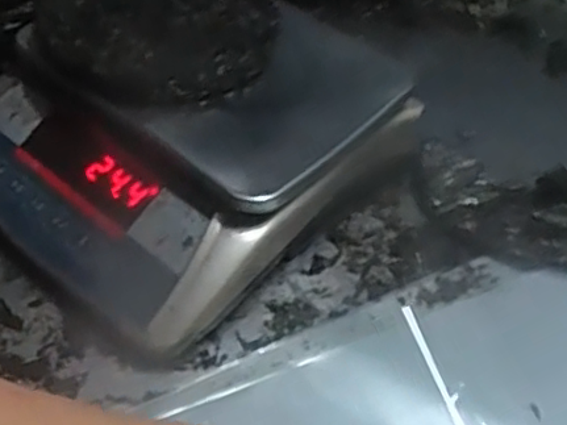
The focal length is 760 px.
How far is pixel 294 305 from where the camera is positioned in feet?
1.928

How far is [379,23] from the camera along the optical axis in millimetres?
925

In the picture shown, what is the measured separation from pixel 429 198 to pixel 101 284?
0.291 metres

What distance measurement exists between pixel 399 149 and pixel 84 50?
0.274 meters

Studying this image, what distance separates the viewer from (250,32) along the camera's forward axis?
60.6 cm

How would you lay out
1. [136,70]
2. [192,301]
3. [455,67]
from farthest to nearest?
[455,67] → [136,70] → [192,301]

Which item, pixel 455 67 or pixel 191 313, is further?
pixel 455 67

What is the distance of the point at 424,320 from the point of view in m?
0.582

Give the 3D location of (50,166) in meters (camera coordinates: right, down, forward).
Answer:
(-0.185, -0.036, 0.585)

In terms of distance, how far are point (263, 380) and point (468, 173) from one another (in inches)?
10.96

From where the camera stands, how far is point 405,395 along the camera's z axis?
51.2 centimetres

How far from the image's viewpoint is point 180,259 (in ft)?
1.746

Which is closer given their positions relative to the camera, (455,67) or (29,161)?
(29,161)

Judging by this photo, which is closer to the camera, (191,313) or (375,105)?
(191,313)

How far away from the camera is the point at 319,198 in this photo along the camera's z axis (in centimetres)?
57.9

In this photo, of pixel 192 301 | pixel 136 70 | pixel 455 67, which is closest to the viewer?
pixel 192 301

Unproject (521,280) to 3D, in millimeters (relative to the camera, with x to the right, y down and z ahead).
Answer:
(177, 51, 612)

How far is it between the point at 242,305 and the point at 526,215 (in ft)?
0.824

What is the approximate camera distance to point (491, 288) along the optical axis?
0.608 meters

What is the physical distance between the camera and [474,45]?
2.976ft

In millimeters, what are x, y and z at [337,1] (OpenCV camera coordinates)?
(62, -249, 905)

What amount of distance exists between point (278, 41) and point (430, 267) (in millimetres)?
217

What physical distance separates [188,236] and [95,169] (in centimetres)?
9.8
